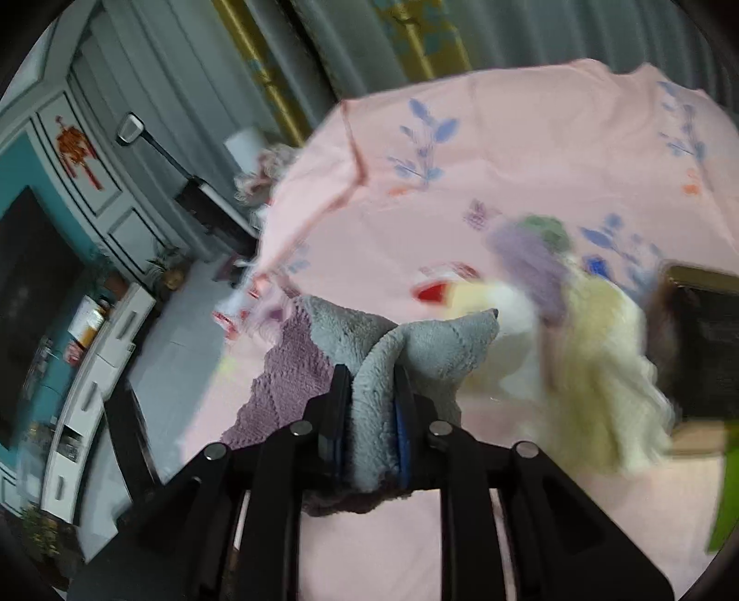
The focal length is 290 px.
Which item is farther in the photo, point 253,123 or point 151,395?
point 151,395

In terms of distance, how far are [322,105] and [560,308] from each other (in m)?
1.061

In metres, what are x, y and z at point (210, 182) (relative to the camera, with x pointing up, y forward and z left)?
(0.702, 1.359, 0.937)

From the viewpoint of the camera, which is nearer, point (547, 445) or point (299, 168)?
point (547, 445)

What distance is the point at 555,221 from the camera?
0.296m

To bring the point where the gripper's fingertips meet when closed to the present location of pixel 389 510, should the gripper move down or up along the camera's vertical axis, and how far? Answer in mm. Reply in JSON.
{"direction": "down", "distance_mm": 145}

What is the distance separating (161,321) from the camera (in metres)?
1.733

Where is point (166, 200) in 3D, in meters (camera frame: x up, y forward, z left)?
(0.718, 1.519, 1.435)

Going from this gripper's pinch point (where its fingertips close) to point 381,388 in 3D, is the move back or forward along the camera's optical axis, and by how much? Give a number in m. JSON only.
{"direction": "back", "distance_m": 0.034}

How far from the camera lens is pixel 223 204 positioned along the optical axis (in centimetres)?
115.6

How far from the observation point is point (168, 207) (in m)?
1.577

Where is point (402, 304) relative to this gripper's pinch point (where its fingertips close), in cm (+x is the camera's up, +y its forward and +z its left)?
(3.4, 22.6, -3.8)

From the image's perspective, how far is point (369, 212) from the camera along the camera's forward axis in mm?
526

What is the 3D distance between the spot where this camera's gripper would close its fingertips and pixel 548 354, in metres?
0.159

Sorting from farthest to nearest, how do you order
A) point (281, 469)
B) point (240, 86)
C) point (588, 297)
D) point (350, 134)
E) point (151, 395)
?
point (151, 395)
point (240, 86)
point (350, 134)
point (588, 297)
point (281, 469)

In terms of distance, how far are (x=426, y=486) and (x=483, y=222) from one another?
1.303 feet

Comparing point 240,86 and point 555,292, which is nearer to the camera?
point 555,292

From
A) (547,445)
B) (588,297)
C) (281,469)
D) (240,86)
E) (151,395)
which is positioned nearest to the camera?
(281,469)

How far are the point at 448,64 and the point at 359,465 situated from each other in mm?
1030

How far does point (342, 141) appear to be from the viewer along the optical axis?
0.565m

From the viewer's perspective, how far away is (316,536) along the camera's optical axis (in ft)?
0.653

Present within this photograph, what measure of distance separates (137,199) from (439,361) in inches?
98.33

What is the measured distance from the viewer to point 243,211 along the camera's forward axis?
1250 millimetres

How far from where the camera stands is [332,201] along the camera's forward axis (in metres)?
0.607

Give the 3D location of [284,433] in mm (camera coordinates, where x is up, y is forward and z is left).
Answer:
(-38, 74, 25)

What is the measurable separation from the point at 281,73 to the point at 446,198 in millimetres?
860

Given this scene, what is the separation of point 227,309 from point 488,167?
0.728 metres
